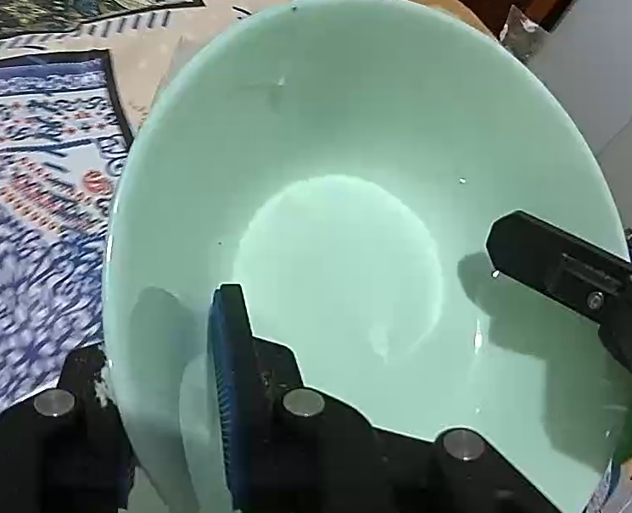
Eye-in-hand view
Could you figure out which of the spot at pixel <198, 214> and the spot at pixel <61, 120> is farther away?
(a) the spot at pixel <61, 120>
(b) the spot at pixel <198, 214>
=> a
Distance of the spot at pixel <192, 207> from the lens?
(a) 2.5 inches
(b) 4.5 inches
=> b
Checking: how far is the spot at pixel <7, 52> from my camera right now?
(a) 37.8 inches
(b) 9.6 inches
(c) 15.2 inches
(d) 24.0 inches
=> b
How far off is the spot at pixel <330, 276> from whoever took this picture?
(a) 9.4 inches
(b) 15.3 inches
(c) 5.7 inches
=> c
